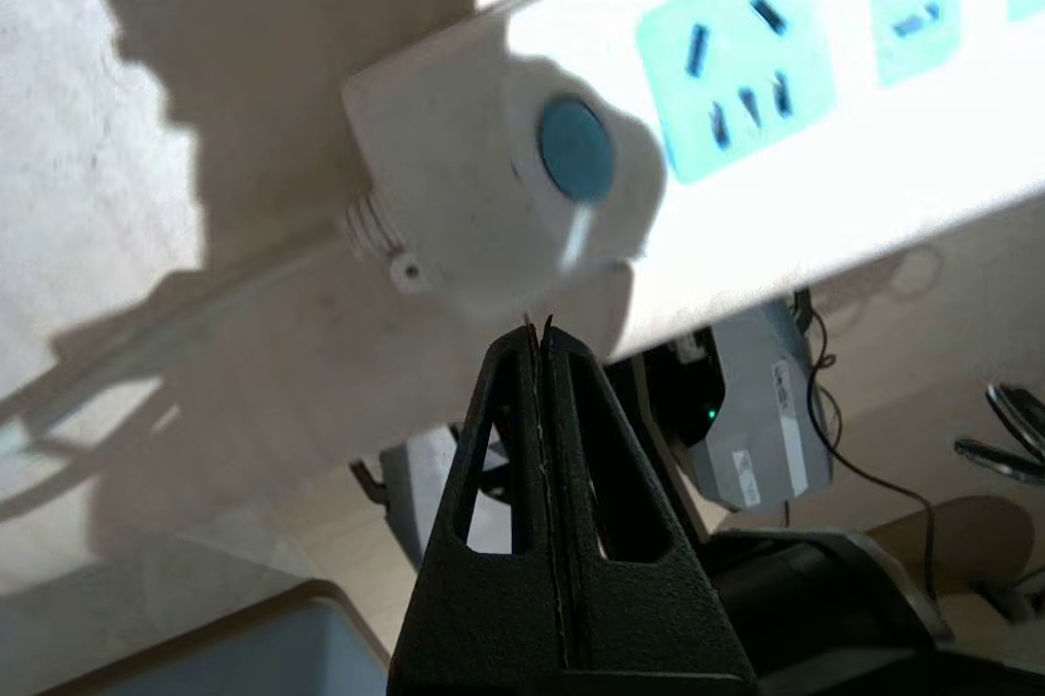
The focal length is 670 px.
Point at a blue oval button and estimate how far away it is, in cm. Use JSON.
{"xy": [576, 149], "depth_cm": 13.3}
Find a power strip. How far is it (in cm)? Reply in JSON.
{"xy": [828, 188], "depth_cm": 16.9}
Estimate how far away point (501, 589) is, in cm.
8.0
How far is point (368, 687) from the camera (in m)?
1.105
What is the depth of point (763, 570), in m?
0.373
